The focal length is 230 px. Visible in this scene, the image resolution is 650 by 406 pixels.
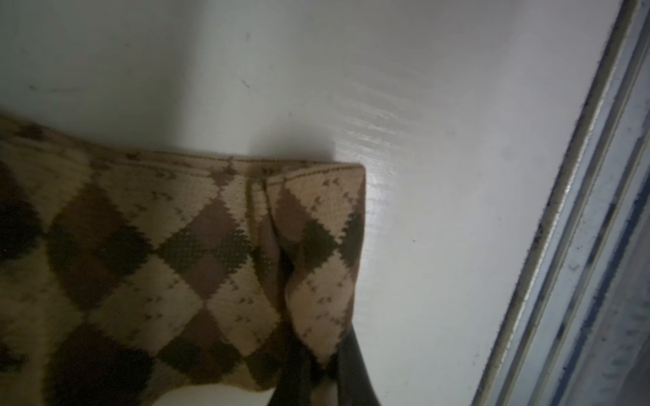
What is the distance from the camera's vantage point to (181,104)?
7.6 cm

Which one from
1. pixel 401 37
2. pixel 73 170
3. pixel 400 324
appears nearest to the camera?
pixel 73 170

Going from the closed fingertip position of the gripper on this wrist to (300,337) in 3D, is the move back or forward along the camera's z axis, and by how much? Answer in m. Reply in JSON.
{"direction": "back", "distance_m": 0.020}

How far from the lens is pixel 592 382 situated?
160mm

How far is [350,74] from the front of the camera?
0.09 m

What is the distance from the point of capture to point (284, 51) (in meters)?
0.08

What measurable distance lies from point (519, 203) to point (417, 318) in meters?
0.08

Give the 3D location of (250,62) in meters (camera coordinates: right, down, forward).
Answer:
(-0.026, -0.046, 0.078)

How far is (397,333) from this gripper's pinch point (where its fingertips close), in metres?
0.05

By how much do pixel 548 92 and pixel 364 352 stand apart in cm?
15.1

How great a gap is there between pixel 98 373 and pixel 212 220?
0.06 metres

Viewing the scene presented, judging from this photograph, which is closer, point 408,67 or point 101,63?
point 101,63

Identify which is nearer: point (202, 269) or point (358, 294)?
point (202, 269)

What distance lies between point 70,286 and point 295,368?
7.6 cm

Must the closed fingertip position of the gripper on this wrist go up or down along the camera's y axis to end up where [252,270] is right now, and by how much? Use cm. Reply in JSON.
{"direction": "up", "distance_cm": 2.8}

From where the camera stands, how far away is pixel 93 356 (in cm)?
7.7

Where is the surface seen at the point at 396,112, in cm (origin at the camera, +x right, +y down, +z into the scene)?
(3.0, -3.5, 9.4)

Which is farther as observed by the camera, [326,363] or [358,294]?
[358,294]

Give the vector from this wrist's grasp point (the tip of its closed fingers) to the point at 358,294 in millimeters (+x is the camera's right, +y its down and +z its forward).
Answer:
(16, -11, 13)

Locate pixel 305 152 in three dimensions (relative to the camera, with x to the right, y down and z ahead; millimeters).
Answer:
(-7, -18, 88)

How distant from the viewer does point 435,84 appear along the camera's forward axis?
9.6 centimetres

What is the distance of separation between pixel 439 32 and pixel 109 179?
129 millimetres

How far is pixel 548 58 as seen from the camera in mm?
107

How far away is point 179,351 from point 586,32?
0.22 metres

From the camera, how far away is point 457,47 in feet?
0.31

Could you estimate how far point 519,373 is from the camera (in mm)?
144

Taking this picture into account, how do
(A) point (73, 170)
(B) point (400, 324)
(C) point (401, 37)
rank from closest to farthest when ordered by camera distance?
(A) point (73, 170) → (C) point (401, 37) → (B) point (400, 324)
